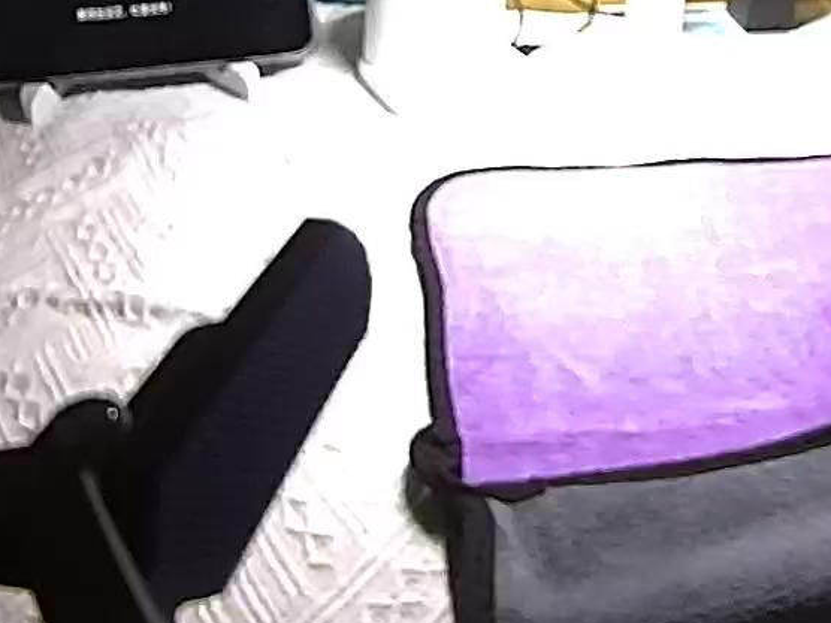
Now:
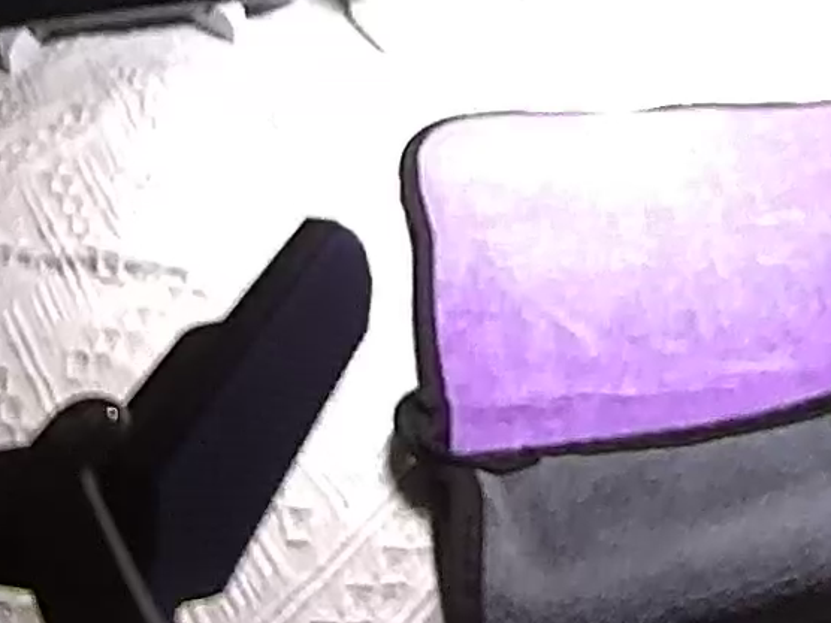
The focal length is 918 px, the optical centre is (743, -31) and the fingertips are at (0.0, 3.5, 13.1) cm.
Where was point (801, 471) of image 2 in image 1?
[791, 500]
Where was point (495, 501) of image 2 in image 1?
[505, 527]
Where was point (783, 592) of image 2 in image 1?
[774, 608]
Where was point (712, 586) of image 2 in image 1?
[708, 602]
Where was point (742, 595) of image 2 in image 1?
[735, 610]
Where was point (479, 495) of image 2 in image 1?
[490, 521]
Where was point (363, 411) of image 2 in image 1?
[379, 445]
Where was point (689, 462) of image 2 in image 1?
[687, 491]
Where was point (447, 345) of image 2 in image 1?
[458, 386]
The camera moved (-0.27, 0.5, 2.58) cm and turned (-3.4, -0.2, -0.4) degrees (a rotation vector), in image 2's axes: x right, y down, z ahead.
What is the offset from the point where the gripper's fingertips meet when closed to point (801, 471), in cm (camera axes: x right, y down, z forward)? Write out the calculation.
Same point in image 1: (791, 500)
Lens distortion: too large to triangulate
Depth: about 27.4 cm
Right of the camera: about 2.0 cm
Down from the camera: about 16.8 cm
From the fingertips = (right, down, depth) - fingertips = (2.0, 16.8, 27.4) - (0.0, 3.5, 13.1) = (2.0, 13.3, 14.3) cm
Between the fingers? no
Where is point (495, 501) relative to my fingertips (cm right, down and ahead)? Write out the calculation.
Same point in image 1: (505, 527)
Lens distortion: too large to triangulate
Depth: about 23.7 cm
Right of the camera: about -7.5 cm
Down from the camera: about 16.1 cm
From the fingertips = (right, down, depth) - fingertips = (-7.5, 16.1, 23.7) - (0.0, 3.5, 13.1) = (-7.5, 12.6, 10.6) cm
Between the fingers? no
